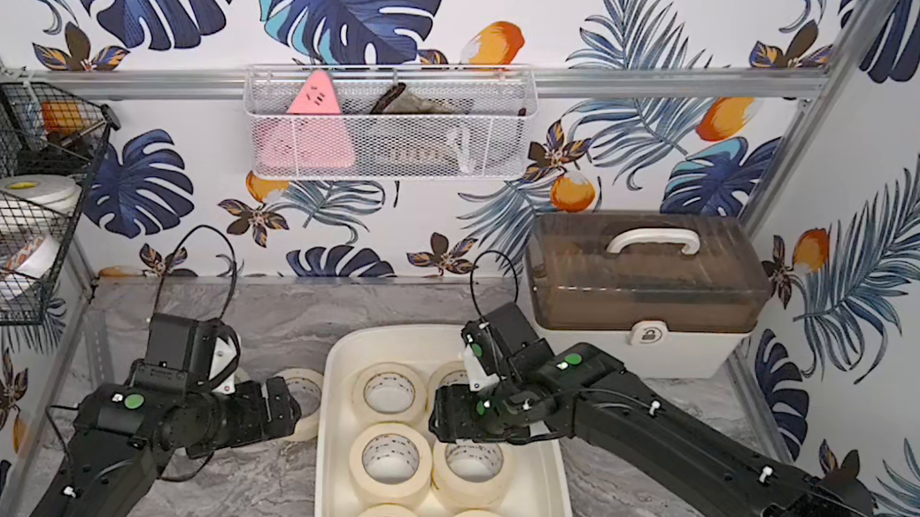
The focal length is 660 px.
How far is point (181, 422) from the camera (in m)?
0.581
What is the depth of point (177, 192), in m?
1.123
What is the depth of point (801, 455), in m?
1.034
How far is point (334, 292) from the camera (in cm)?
122.5
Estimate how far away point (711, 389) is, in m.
1.084
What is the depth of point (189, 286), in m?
1.232
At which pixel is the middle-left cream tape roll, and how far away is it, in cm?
(390, 464), 98.6 cm
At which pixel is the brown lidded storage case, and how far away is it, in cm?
(691, 285), 109.9 cm
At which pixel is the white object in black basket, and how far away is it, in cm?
(19, 219), 82.3 cm
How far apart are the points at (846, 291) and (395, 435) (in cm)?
67.1
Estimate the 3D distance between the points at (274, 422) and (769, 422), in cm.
86.4
